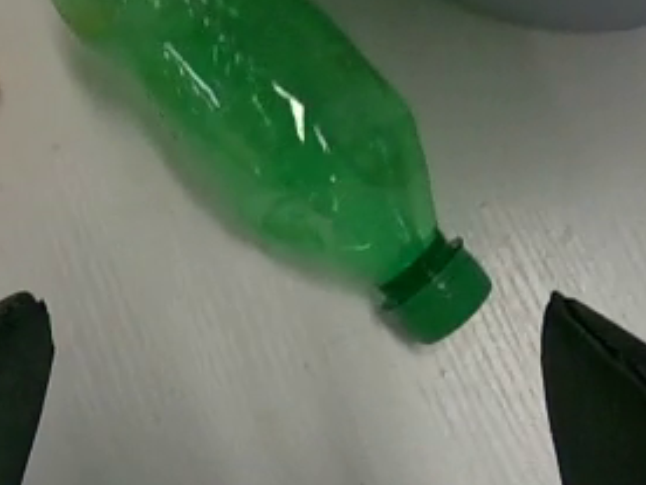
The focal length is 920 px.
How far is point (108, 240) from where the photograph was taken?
0.302 metres

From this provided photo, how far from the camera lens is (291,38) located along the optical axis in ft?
0.868

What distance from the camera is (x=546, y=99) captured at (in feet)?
0.992

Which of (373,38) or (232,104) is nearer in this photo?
(232,104)

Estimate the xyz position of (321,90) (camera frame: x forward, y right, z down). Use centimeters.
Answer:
(26.5, 0.0, -4.4)

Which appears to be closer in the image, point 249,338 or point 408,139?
point 408,139

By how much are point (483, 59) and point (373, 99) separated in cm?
5.6

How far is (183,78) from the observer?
0.865ft

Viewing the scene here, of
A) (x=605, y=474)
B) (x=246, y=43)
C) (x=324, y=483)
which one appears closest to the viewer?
(x=605, y=474)

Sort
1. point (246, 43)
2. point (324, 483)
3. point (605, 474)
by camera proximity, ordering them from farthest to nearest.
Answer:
point (324, 483) → point (246, 43) → point (605, 474)

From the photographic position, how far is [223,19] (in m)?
0.261

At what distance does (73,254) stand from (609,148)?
0.589ft

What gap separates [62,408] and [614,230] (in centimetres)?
18.7

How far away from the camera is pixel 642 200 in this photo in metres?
0.297

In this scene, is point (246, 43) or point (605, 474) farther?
point (246, 43)

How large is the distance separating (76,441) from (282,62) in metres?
0.137

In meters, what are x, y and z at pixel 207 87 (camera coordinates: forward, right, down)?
(0.263, -0.033, -0.044)

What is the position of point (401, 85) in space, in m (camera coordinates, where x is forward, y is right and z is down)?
(0.305, 0.026, -0.052)

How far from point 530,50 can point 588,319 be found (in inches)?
7.51

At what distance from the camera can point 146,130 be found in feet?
1.004

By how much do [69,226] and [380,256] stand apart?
0.106m

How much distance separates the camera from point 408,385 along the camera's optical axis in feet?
0.960

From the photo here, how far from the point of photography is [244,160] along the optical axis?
268 mm
